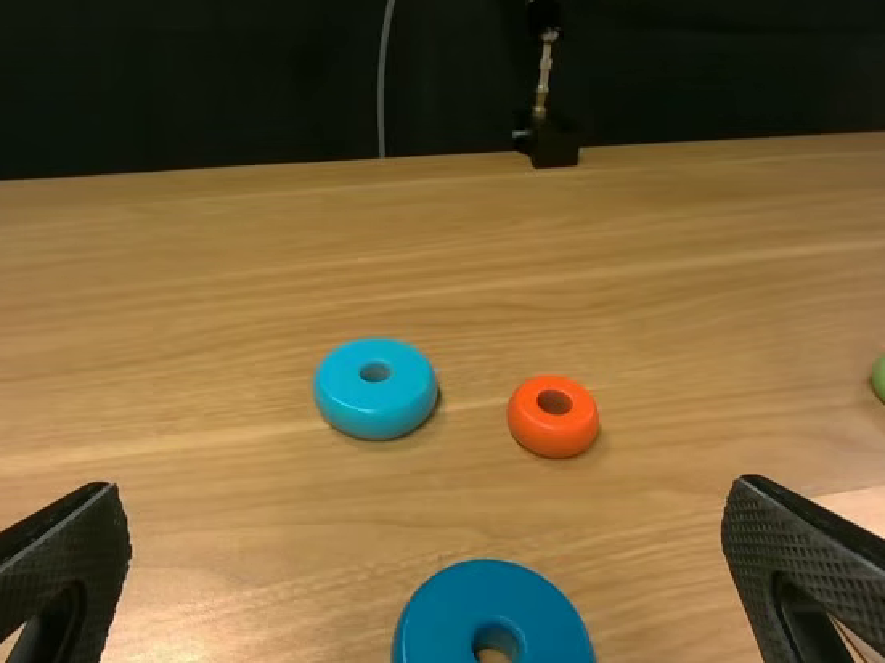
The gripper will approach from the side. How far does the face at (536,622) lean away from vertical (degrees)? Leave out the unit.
87
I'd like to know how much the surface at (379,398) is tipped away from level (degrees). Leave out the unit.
5
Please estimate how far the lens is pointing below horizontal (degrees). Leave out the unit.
36
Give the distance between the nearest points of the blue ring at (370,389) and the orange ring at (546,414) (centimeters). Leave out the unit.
3.4
